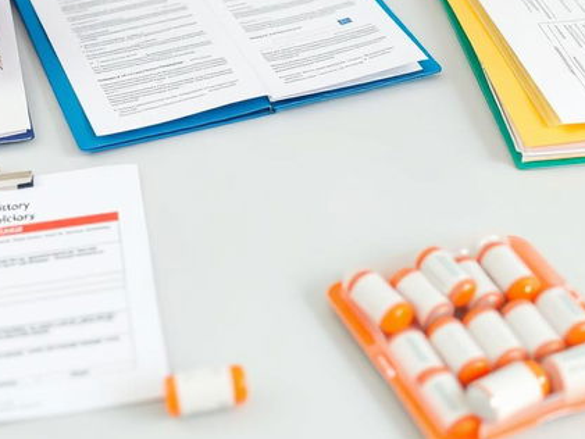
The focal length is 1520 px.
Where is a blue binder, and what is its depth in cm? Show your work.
Position in the image: (186, 121)
Edge pixels: (45, 67), (437, 71)
Size in the image = √((437 - 45)² + (71 - 67)²) = 392 px
Physical size ≈ 35.3 cm
Depth = focal length × physical size / size in the image = 1520 × 35.3 / 392 = 136.9 cm
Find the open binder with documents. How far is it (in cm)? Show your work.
Position in the image: (203, 38)
Edge pixels: (32, 38), (432, 59)
Size in the image = √((432 - 32)² + (59 - 38)²) = 401 px
Physical size ≈ 38.3 cm
Depth = focal length × physical size / size in the image = 1520 × 38.3 / 401 = 145.2 cm
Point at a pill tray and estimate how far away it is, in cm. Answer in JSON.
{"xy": [525, 417], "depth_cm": 109.2}
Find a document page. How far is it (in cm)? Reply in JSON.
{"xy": [306, 25], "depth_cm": 146.9}
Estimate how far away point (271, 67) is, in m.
1.408
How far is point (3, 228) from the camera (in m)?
1.244
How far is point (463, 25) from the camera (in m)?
1.457
